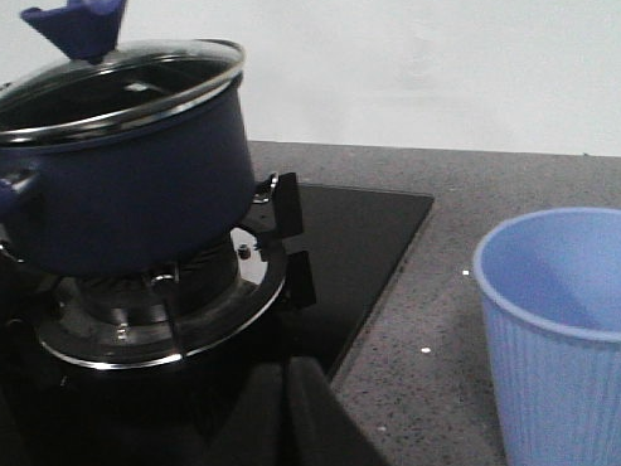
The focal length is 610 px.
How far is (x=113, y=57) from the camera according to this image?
1.161 ft

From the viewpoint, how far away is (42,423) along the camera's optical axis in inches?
13.21

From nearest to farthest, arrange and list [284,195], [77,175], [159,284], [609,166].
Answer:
[77,175]
[159,284]
[284,195]
[609,166]

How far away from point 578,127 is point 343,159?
8.06 inches

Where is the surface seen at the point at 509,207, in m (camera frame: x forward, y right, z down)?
(0.478, 0.151, -0.020)

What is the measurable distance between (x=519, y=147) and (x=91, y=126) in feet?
1.315

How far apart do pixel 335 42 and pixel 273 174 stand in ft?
0.687

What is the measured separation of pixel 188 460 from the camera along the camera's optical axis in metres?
0.303

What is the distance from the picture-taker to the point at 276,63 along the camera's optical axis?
2.005ft

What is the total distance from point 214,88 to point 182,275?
118mm

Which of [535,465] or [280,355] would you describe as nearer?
[535,465]

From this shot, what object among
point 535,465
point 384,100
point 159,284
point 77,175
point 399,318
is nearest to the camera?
point 535,465

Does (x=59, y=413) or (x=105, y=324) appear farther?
(x=105, y=324)

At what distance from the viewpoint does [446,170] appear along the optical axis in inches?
21.44

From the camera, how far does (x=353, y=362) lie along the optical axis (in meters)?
0.353

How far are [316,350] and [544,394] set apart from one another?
0.159 meters

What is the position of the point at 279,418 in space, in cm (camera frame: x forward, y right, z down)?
(9.0, -0.5, 2.7)

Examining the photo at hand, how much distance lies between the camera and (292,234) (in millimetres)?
451

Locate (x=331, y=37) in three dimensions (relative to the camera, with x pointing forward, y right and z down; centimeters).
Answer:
(57.5, 2.0, -18.1)

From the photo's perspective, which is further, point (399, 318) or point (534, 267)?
point (399, 318)

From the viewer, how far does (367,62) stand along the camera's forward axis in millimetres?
575

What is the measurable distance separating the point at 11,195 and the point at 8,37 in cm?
53.6

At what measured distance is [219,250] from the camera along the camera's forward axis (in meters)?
0.400
